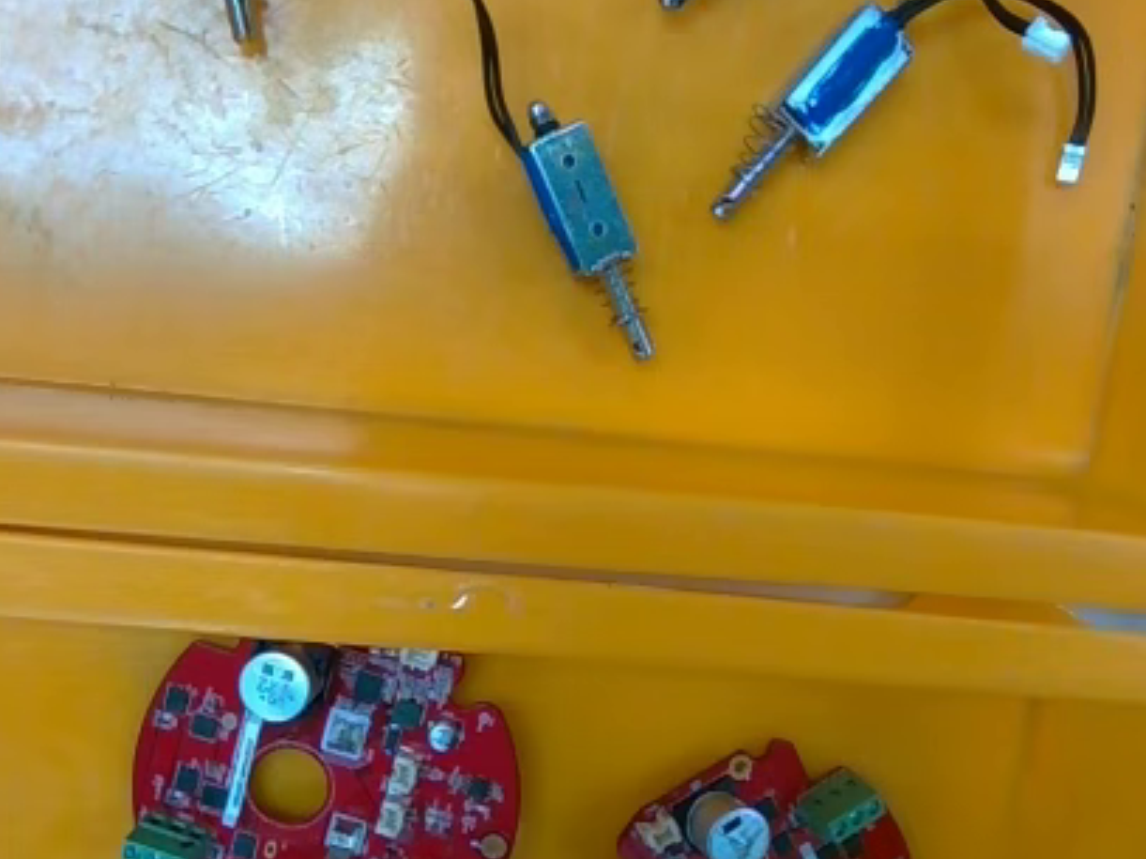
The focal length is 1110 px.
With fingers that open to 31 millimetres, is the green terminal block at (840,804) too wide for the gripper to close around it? Nope.
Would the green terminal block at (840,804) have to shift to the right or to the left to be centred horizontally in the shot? Left.
